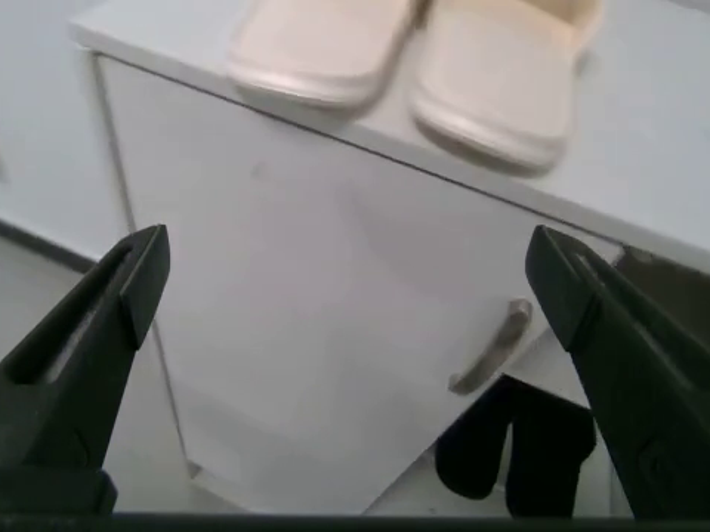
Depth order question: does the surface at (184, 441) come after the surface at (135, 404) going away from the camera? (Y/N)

N

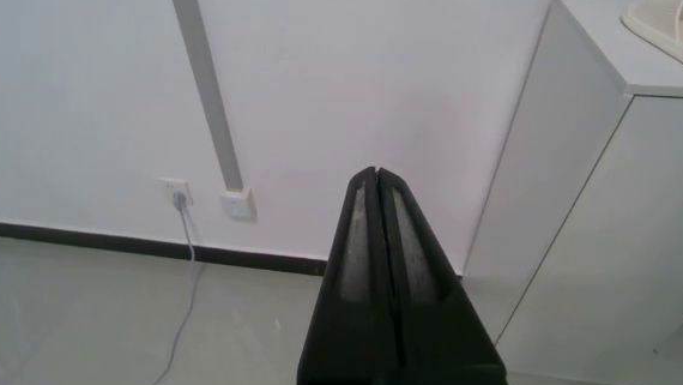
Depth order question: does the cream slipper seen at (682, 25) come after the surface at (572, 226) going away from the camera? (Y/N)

N

